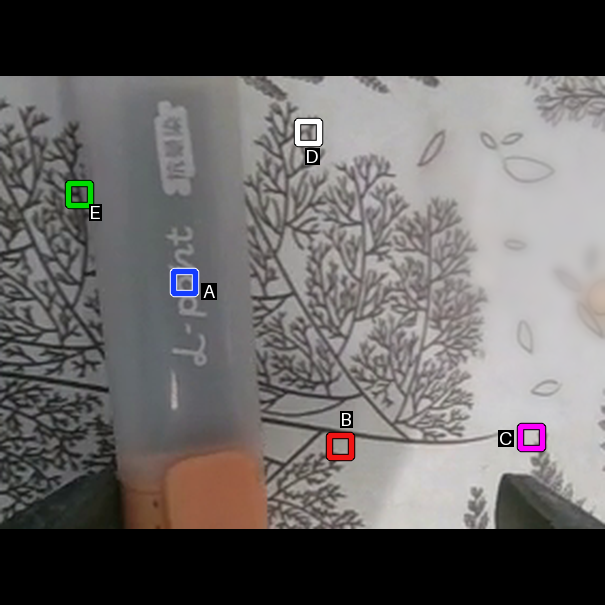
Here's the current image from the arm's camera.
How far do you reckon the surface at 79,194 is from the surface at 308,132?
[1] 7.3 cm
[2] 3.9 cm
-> [2]
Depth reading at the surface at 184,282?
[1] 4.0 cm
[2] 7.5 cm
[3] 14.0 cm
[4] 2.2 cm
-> [3]
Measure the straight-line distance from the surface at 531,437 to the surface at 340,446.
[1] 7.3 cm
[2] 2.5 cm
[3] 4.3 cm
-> [3]
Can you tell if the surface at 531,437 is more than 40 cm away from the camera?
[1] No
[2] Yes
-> [1]
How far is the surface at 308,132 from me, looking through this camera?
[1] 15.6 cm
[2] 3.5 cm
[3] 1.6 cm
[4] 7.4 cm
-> [1]
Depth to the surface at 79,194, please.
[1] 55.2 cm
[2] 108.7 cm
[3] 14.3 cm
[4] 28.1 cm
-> [3]
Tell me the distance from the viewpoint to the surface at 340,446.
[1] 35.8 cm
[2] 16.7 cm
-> [2]
